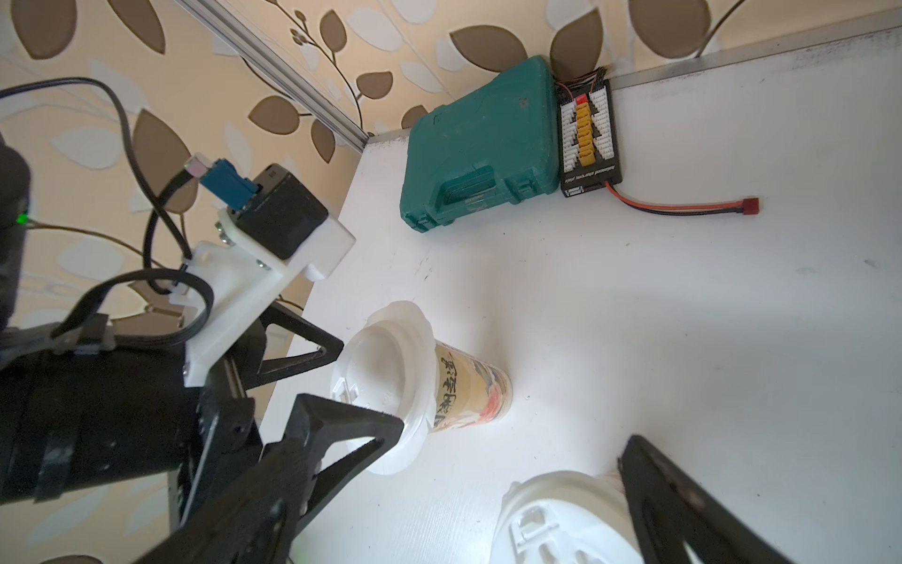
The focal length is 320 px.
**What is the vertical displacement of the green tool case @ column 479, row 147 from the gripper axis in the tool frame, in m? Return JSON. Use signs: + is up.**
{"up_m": 0.041}

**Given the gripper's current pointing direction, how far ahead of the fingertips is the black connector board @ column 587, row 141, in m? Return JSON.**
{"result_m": 0.355}

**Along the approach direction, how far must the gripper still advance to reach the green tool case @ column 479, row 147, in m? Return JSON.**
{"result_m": 0.412}

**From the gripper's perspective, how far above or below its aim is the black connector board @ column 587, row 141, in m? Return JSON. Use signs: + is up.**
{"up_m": 0.053}

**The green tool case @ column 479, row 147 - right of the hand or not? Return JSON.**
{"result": true}

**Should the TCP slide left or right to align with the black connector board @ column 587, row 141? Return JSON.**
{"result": "right"}

